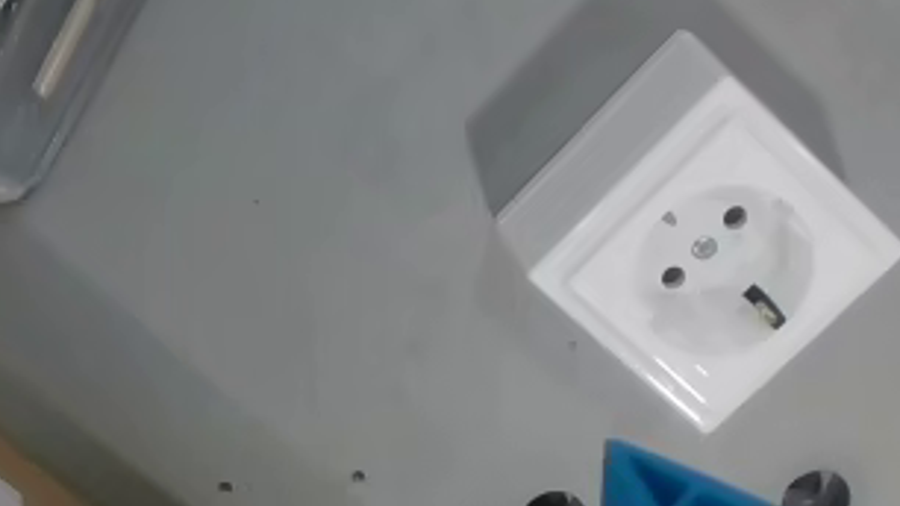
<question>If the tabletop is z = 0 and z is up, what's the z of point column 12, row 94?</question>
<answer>~1.6 cm</answer>
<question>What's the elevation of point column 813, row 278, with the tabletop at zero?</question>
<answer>~4.7 cm</answer>
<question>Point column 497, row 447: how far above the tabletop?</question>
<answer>~0.0 cm</answer>
